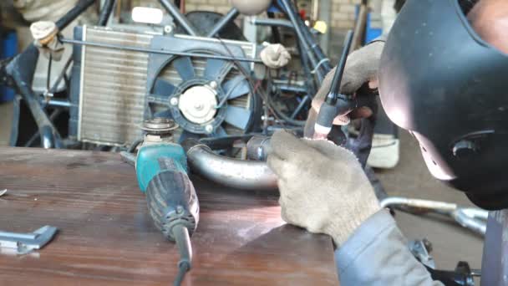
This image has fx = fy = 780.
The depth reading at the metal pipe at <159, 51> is 2.42 meters.
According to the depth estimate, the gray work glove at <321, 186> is 1.16 meters from the camera.
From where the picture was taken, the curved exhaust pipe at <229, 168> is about 1.29 meters away.
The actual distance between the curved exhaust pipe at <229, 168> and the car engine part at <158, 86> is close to 1.23 meters.
